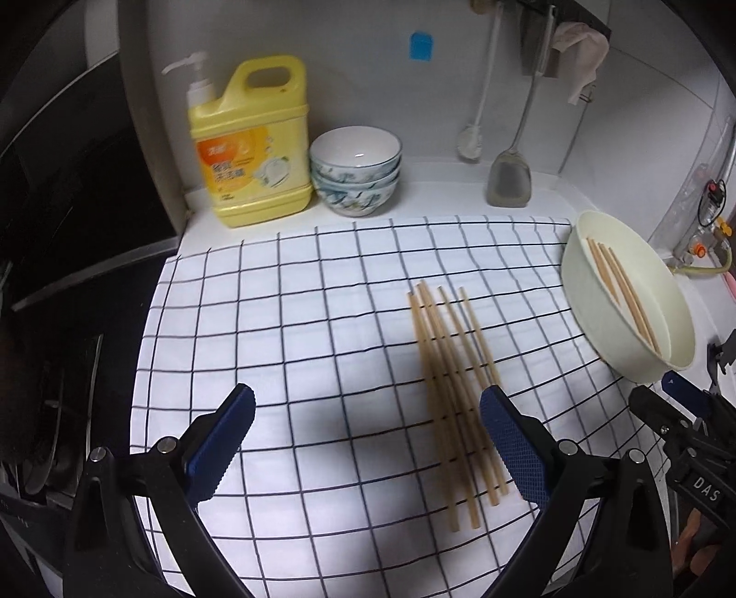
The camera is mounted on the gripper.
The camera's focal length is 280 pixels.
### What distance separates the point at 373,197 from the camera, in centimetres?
roughly 33.1 cm

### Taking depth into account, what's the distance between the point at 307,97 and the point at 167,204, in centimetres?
roughly 24.0 cm

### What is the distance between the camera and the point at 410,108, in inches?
roughly 13.5 in

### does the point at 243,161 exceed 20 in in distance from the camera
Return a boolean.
false

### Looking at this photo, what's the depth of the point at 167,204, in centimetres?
roughly 29.7 cm

